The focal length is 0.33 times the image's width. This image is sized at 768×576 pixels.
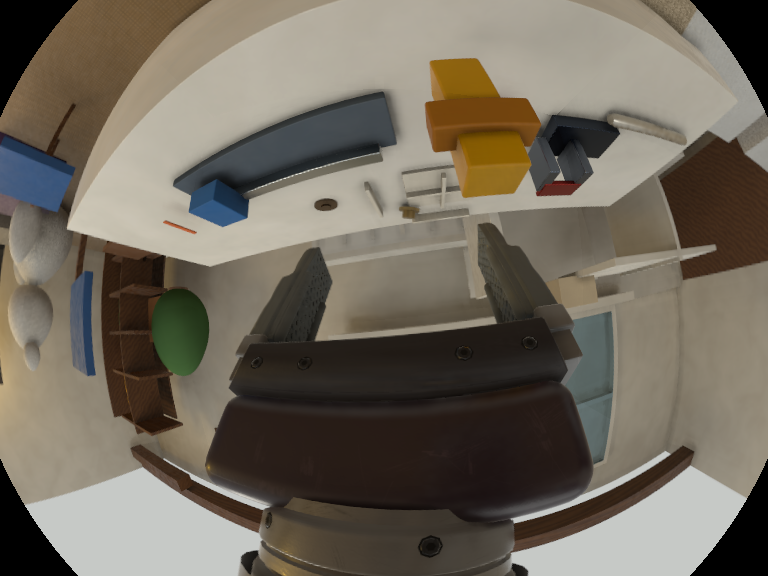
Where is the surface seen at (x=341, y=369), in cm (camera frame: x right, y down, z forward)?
(-1.1, 2.1, 6.3)

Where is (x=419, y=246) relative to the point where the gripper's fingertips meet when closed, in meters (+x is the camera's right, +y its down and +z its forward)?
(0.186, -0.208, 1.223)

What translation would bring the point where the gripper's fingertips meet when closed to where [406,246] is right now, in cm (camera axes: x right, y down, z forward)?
(11.5, -20.9, 123.2)

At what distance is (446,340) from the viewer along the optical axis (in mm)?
64

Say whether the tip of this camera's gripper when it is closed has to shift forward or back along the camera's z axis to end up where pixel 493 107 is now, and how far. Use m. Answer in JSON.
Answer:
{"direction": "back", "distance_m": 0.053}

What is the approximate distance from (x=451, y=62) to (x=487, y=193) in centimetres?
9.3

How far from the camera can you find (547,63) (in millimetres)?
154

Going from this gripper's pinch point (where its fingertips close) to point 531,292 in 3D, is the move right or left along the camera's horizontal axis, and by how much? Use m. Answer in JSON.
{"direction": "right", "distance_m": 0.045}

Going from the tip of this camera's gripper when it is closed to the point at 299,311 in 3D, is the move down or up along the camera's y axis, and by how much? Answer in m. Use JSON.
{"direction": "down", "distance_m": 0.032}

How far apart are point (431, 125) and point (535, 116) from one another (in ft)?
0.19

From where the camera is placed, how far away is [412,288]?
177.3 cm

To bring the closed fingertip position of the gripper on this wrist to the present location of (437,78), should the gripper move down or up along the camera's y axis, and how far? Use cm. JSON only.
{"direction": "up", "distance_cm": 10.6}

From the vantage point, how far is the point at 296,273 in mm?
129

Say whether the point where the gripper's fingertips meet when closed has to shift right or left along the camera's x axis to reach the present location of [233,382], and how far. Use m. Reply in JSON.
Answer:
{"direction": "left", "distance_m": 0.056}

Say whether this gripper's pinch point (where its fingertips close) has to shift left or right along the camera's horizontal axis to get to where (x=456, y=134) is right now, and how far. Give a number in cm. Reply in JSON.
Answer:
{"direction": "right", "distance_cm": 2.7}

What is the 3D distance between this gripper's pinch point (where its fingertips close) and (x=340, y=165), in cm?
22.2

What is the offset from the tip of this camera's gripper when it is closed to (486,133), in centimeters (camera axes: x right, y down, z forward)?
(4.2, -5.7, -4.8)

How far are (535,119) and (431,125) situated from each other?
56 mm

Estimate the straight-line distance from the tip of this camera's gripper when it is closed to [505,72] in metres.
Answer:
0.25

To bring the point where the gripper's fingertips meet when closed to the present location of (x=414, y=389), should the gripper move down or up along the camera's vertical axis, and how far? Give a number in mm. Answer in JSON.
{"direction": "down", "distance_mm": 44}
